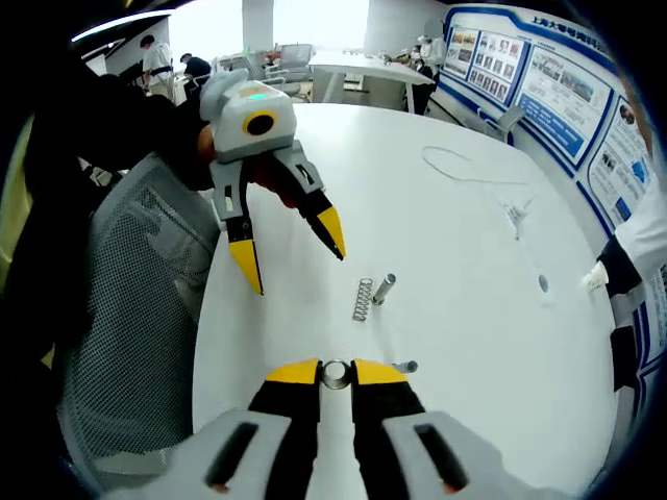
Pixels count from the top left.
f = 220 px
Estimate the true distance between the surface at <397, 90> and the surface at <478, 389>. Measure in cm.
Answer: 306.9
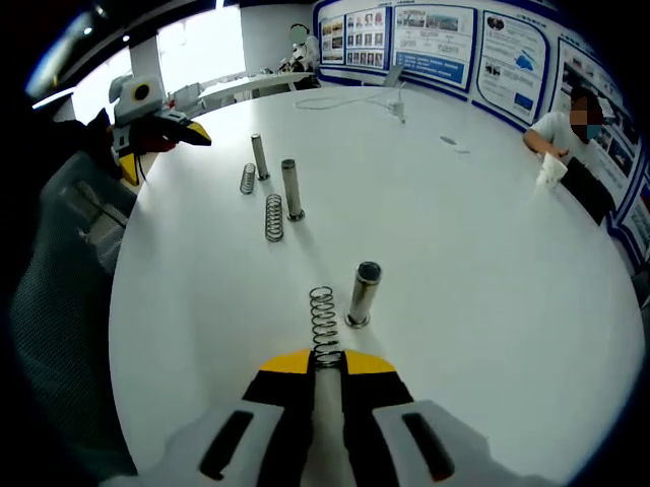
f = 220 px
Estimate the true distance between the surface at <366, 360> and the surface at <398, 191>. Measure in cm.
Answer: 19.2
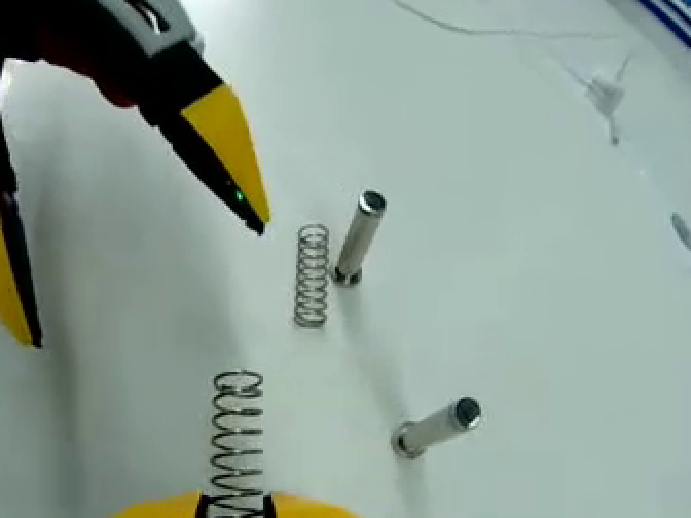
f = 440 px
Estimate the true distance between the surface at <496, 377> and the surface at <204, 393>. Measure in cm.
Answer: 14.9
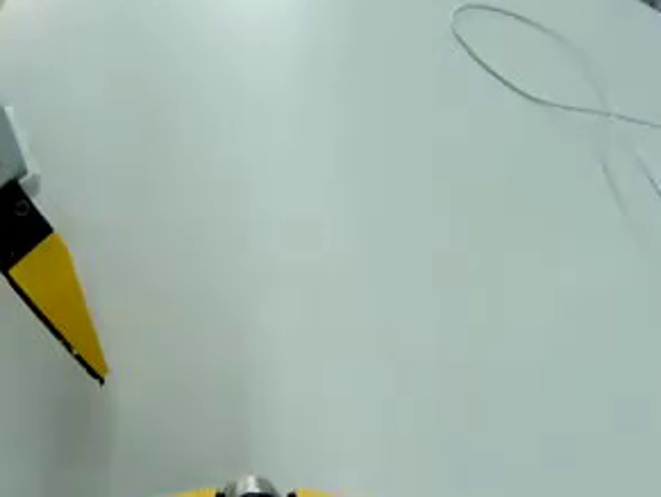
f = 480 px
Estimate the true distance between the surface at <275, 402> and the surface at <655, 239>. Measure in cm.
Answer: 32.2
